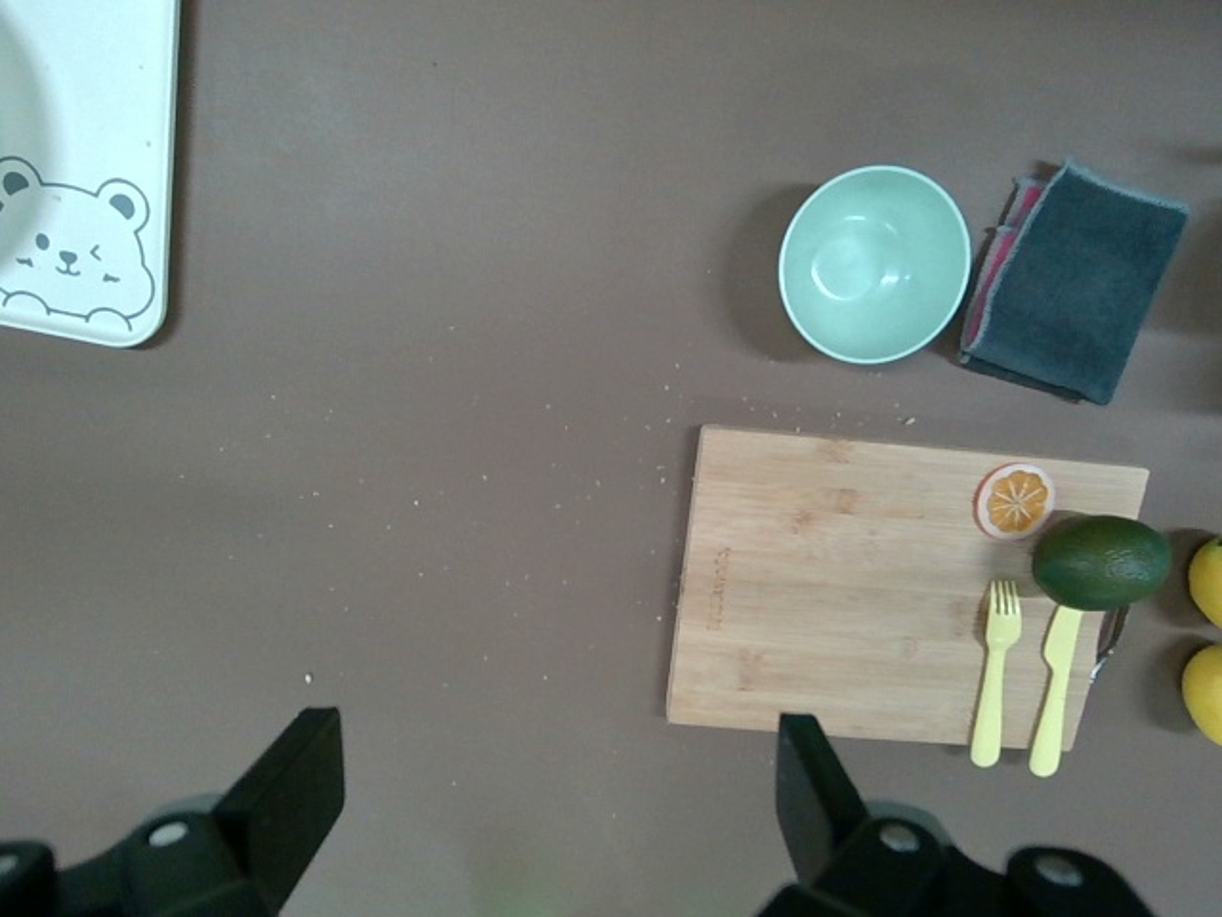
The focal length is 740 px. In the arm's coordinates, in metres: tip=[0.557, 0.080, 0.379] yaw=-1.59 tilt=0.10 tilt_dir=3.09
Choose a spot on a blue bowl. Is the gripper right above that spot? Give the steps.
Blue bowl: at (875, 249)
Spot straight below the gripper: (596, 430)
Gap right in the picture ≈ 0.188 m
Gap up in the picture ≈ 0.124 m
Picture right, in the arm's axes = (cos(yaw), sin(yaw)) = (cos(-1.59), sin(-1.59)) = (-0.019, -1.000)
Picture up, in the arm's axes = (-sin(yaw), cos(yaw)) = (1.000, -0.019)
Move = gap right × picture right + gap up × picture up = 0.188 × (-0.019, -1.000) + 0.124 × (1.000, -0.019) = (0.120, -0.190) m
Target = tip + move = (0.557, 0.080) + (0.120, -0.190) = (0.677, -0.110) m
Length of the move = √(0.120² + (-0.190)²) = 0.225 m
Lined up (within 0.02 m)? 0.225 ≥ 0.02, so no
